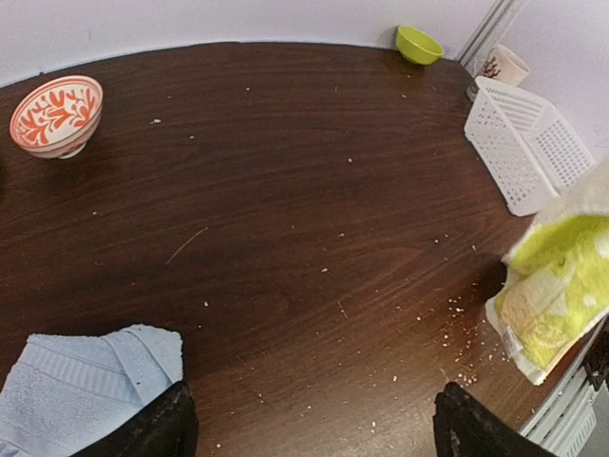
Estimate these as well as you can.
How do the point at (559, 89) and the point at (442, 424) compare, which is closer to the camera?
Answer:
point at (442, 424)
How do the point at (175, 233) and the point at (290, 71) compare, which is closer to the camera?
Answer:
point at (175, 233)
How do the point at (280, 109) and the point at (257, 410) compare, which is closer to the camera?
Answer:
point at (257, 410)
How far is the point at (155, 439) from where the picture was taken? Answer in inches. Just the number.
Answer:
2.7
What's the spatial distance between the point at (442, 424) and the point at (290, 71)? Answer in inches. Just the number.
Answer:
19.7
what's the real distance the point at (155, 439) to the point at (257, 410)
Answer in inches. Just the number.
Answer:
7.8
